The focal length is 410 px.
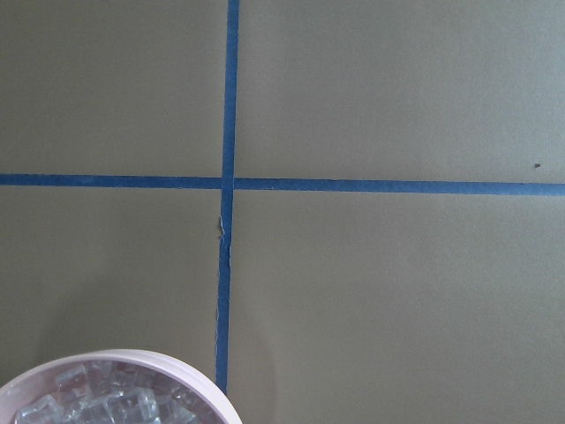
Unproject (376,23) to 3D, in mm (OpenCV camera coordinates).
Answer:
(80, -162, 352)

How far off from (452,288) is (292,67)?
232mm

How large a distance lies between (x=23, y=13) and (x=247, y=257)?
294 millimetres

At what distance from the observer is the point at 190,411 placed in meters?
0.28

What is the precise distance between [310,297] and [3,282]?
0.871 feet

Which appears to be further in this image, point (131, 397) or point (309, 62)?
point (309, 62)

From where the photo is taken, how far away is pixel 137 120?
35.4 cm

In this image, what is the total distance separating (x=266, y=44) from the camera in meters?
0.35

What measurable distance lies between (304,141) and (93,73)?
19.4 centimetres

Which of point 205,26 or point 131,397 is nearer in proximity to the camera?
point 131,397

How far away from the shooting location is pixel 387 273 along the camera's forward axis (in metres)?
0.34

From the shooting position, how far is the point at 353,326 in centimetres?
34.3

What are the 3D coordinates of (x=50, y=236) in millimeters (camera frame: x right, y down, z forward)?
(-201, 22, 352)

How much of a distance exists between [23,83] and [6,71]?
19 mm

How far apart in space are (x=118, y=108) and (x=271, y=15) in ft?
0.51

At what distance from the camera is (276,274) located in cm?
34.6

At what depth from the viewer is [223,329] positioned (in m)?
0.34

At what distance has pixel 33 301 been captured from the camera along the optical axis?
1.150 feet

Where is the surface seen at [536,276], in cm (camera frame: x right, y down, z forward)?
(21.2, 5.6, 34.2)

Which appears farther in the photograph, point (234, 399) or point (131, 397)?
point (234, 399)

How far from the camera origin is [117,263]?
1.148 feet
